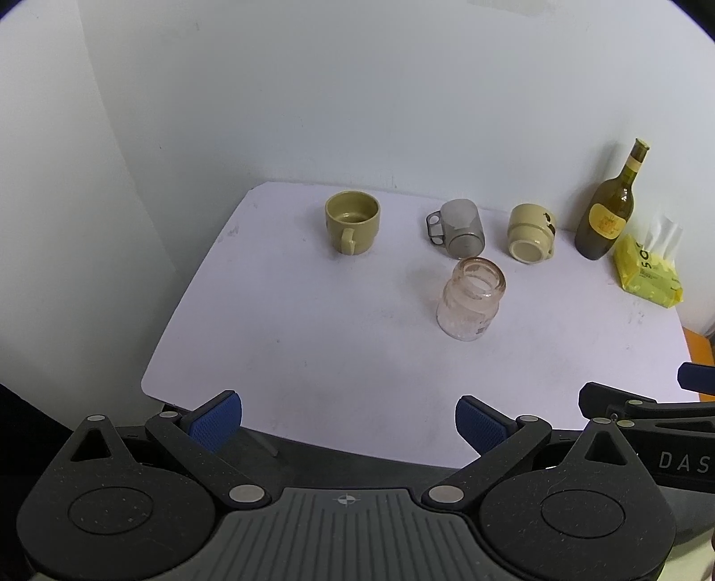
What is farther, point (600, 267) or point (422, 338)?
point (600, 267)

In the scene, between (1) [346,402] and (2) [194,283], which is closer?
(1) [346,402]

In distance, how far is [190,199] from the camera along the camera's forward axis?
2.464 feet

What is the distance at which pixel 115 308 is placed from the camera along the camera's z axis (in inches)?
30.48

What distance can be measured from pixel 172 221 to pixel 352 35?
2.261 feet

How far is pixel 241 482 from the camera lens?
63 millimetres

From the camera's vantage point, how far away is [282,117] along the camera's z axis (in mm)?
549

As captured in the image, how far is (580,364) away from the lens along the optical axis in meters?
0.423

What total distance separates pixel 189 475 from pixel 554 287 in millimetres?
598

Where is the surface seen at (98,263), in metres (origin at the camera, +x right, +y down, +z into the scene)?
(-0.656, -0.125, 0.681)

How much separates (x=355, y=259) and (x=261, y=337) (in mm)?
196

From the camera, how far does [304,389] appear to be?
16.29 inches

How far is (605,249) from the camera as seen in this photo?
51.8cm

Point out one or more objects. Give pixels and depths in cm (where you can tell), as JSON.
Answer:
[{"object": "white table", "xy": [313, 335], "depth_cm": 46.0}, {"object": "grey translucent cup", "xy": [460, 228], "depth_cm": 50.5}, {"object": "pinkish clear glass cup", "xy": [470, 300]}, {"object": "cream mug", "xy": [531, 233], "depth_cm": 48.6}, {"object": "olive mug", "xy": [352, 222]}]

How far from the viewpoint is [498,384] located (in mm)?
412

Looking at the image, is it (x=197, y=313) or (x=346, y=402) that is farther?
(x=197, y=313)

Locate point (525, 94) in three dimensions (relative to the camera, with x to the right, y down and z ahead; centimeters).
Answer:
(29.1, -36.3, 41.6)

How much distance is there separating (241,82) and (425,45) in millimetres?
337
